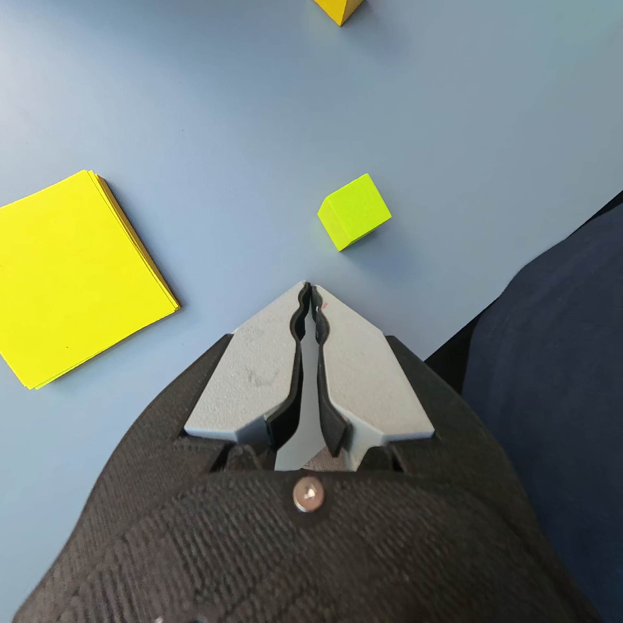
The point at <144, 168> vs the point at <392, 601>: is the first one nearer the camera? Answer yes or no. No.
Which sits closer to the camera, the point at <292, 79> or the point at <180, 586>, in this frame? The point at <180, 586>.
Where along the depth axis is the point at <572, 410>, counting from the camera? 11.9 cm.
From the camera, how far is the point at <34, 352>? 12.6 cm.
